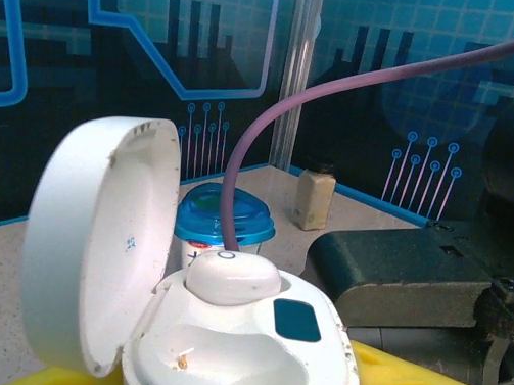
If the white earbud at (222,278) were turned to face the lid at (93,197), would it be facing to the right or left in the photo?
left

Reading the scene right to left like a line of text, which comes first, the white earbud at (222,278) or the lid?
the white earbud

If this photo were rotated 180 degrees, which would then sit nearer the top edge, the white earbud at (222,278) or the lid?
the white earbud

